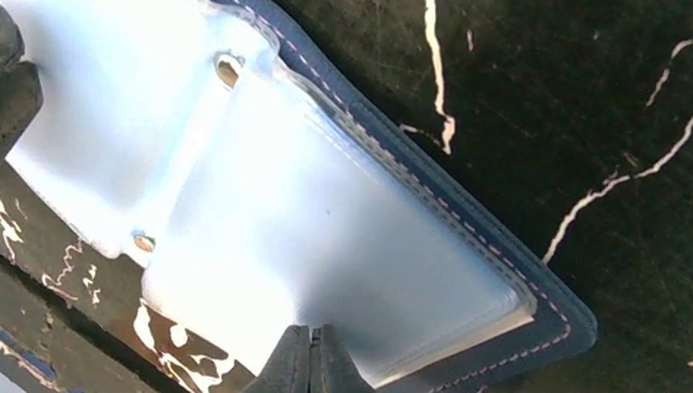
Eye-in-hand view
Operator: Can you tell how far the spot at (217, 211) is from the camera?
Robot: 14.6 cm
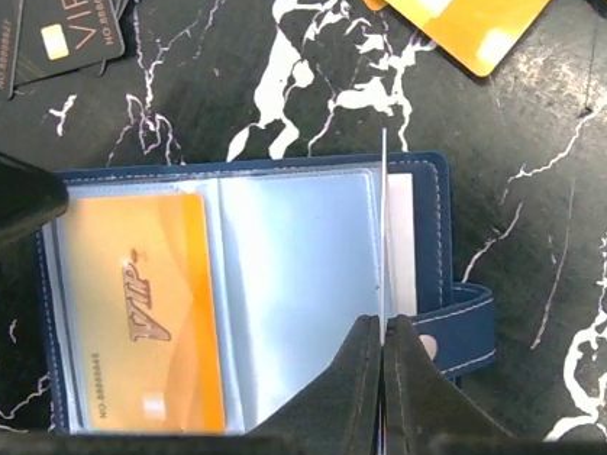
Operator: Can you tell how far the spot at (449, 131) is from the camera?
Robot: 20.0 cm
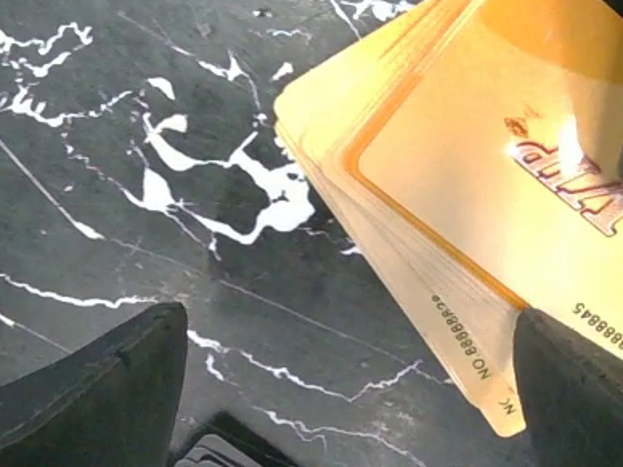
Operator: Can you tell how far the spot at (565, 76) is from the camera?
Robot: 13.0 cm
